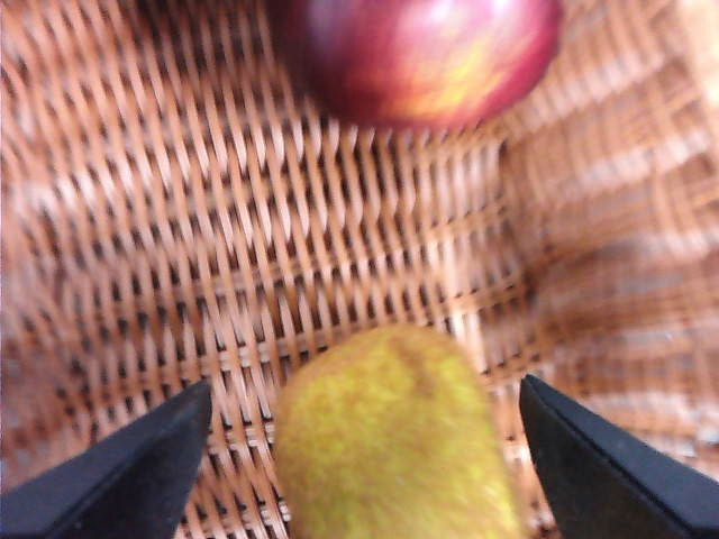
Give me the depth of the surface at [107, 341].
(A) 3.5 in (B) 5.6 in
B
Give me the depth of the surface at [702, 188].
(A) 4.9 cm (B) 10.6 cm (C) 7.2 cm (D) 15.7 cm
B
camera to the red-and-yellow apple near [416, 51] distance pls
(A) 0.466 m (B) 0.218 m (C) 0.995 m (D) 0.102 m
D
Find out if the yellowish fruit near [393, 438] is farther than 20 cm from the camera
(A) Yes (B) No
B
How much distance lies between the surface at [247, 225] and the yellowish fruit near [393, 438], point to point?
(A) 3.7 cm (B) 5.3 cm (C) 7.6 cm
C
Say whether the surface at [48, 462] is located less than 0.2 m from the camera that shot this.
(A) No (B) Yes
B
